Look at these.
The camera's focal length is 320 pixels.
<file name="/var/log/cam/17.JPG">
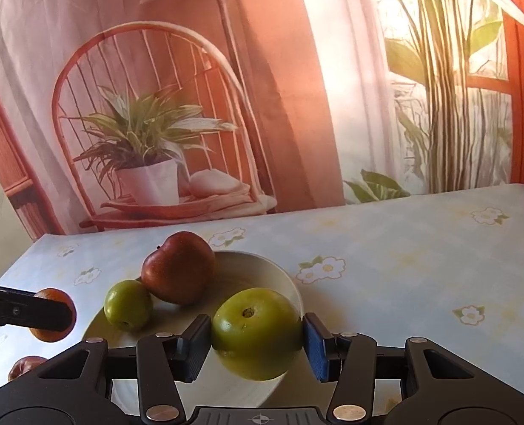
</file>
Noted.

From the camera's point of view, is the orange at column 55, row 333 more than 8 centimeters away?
yep
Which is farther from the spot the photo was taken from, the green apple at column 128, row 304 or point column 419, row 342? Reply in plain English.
Looking at the green apple at column 128, row 304 and point column 419, row 342, the one further back is the green apple at column 128, row 304.
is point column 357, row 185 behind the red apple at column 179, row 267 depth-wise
yep
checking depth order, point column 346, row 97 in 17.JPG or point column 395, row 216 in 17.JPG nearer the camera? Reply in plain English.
Between point column 346, row 97 in 17.JPG and point column 395, row 216 in 17.JPG, the one closer to the camera is point column 395, row 216 in 17.JPG.
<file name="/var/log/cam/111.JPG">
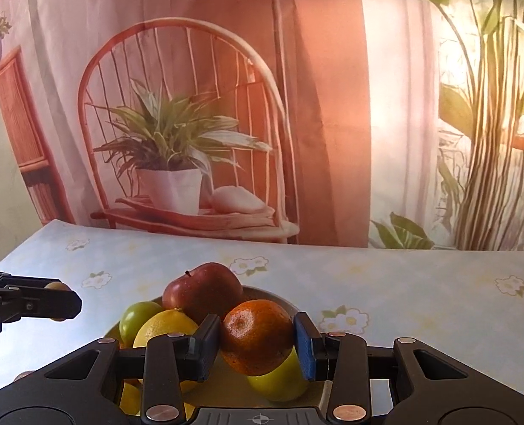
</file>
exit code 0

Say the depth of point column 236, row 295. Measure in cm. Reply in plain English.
Seen from the camera, point column 236, row 295 lies at a depth of 24.8 centimeters.
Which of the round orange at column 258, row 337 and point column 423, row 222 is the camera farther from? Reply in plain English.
Comparing the round orange at column 258, row 337 with point column 423, row 222, the object at greater depth is point column 423, row 222.
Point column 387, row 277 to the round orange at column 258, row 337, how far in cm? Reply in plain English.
The 3D distance between point column 387, row 277 and the round orange at column 258, row 337 comes to 23.9 centimeters.
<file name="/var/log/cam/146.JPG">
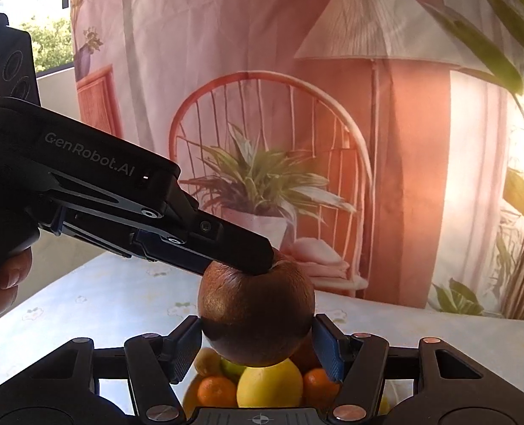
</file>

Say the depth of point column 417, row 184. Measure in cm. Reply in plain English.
Point column 417, row 184 sits 42.4 centimeters from the camera.
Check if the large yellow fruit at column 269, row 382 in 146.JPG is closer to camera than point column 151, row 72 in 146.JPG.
yep
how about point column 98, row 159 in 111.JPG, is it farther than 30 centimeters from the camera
yep
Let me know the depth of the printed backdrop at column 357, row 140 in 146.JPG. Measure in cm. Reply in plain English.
The printed backdrop at column 357, row 140 in 146.JPG has a depth from the camera of 44.0 centimeters.
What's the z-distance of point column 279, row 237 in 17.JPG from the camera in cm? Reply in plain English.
In camera coordinates, point column 279, row 237 in 17.JPG has a depth of 34.9 centimeters.
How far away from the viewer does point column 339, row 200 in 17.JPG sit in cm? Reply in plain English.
From the lens, point column 339, row 200 in 17.JPG is about 50.5 centimeters away.
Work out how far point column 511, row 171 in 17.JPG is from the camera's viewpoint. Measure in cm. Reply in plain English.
Seen from the camera, point column 511, row 171 in 17.JPG lies at a depth of 37.7 centimeters.
